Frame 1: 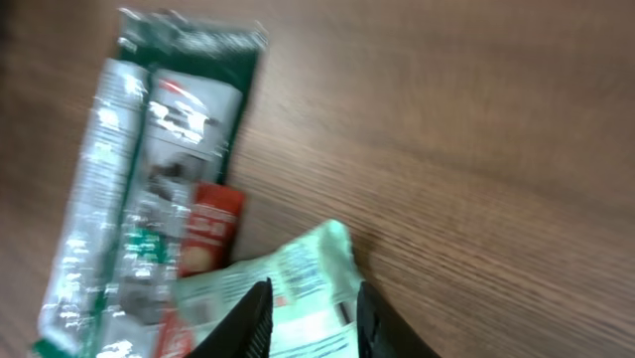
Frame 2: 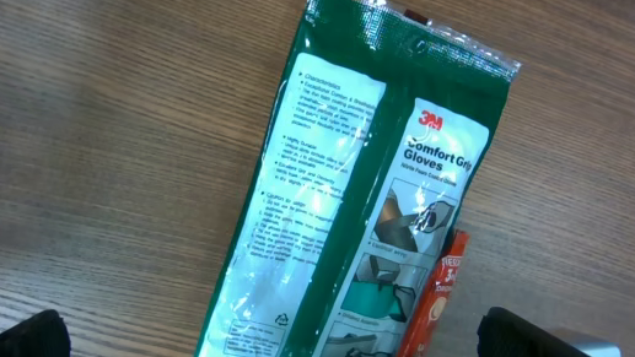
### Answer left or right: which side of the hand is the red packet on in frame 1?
left

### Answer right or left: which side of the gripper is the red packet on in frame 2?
right

